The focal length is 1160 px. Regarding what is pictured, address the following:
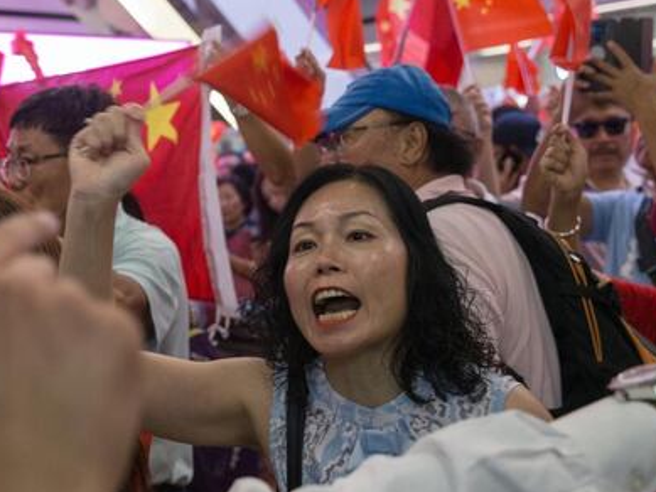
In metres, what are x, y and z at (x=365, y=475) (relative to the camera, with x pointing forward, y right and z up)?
(0.99, 0.03, -0.20)

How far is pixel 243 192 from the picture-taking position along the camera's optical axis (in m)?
6.35

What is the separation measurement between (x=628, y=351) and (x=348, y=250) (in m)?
0.72

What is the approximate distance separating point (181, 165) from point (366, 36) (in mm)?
9807

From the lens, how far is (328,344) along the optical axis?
1811mm

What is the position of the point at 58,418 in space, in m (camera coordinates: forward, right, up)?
(0.68, -0.16, -0.10)

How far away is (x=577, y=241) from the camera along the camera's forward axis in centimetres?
337

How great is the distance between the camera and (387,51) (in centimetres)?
540

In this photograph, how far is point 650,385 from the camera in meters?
1.08

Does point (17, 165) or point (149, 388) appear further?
point (17, 165)

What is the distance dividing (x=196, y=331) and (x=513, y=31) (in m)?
1.73

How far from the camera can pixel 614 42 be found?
3.46 metres

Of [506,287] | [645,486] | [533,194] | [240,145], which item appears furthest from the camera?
[240,145]

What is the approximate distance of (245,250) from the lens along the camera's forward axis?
5.85 m

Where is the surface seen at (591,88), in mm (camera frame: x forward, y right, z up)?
(3885, 856, 516)

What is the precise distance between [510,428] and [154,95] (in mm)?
2394

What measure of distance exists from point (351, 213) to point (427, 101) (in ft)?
2.57

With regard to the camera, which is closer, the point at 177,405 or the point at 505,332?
the point at 177,405

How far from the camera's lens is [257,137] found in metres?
3.94

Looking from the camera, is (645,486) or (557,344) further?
(557,344)

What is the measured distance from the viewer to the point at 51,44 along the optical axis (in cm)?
852

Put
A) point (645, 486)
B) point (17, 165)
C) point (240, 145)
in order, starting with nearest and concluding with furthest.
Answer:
point (645, 486) → point (17, 165) → point (240, 145)

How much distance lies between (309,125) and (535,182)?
843mm
